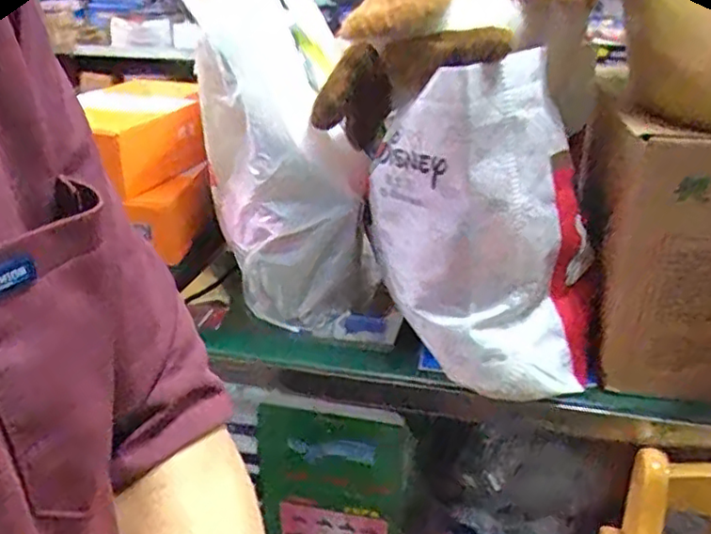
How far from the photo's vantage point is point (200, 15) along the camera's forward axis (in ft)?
2.080

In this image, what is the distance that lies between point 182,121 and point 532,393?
51.6cm

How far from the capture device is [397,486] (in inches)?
27.66

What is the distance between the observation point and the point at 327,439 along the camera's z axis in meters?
0.722

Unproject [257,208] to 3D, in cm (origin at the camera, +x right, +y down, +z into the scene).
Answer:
(-9.8, -5.9, 65.8)

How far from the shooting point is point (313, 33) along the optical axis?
82.2cm

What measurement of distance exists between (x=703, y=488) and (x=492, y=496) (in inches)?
9.58

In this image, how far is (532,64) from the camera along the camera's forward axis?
21.94 inches

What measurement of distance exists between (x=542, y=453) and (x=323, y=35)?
1.826 feet

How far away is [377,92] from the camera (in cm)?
56.7

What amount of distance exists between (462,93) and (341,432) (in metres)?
0.387

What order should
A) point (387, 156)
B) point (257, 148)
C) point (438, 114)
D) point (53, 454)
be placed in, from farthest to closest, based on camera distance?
point (257, 148), point (387, 156), point (438, 114), point (53, 454)

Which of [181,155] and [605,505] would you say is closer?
[605,505]

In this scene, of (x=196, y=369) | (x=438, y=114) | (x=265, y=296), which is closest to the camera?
(x=196, y=369)

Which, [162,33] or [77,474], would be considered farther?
[162,33]

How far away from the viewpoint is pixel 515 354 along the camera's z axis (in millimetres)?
592

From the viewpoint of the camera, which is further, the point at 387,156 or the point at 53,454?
the point at 387,156

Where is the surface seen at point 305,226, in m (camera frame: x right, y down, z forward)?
(-0.049, -0.040, 0.645)

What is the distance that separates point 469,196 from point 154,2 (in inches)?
88.96

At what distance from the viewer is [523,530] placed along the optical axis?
2.398 feet

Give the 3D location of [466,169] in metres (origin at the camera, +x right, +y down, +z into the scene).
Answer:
(0.087, -0.077, 0.522)

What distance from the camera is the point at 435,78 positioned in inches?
20.13

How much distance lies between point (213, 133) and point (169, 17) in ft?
6.248
